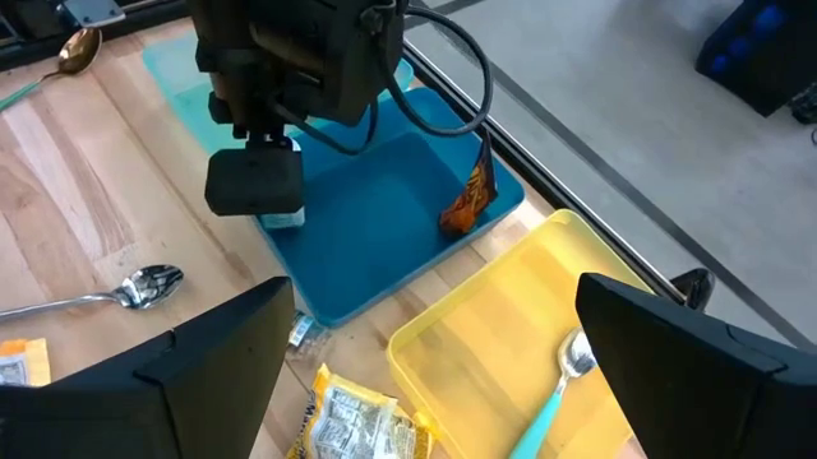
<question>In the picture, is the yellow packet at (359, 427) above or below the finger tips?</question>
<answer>The yellow packet at (359, 427) appears below the finger tips in the picture.</answer>
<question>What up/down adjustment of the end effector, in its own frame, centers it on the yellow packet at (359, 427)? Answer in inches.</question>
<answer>The up/down offset of the yellow packet at (359, 427) from the tool axis, in the end effector's frame, is 8.2 in down.</answer>
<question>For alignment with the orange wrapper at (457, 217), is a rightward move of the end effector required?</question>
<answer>yes</answer>
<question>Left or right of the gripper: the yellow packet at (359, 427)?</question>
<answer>The yellow packet at (359, 427) lies to the gripper's left.</answer>
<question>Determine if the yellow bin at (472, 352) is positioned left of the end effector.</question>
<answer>no</answer>
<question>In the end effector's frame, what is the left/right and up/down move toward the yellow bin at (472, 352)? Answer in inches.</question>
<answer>In the tool frame, pointing the fingers straight at the yellow bin at (472, 352) calls for a shift of 2.2 in to the right and 8.3 in down.</answer>
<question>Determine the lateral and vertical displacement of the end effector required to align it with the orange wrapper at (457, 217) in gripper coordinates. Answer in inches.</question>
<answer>The alignment correction needed for the orange wrapper at (457, 217) in the gripper's own frame is 1.7 in to the right and 3.5 in down.</answer>
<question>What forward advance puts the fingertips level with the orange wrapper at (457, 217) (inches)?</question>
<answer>In the gripper's forward direction, the gap from the tips to the orange wrapper at (457, 217) measures 12.5 in.</answer>
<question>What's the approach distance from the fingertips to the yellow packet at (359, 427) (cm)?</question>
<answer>The axial distance from the jaws to the yellow packet at (359, 427) is 15.7 cm.</answer>
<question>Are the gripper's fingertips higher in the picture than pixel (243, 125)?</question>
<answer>No.</answer>
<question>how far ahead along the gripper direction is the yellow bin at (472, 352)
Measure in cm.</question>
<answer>The approach-axis offset between the TCP and the yellow bin at (472, 352) is 25.3 cm.</answer>
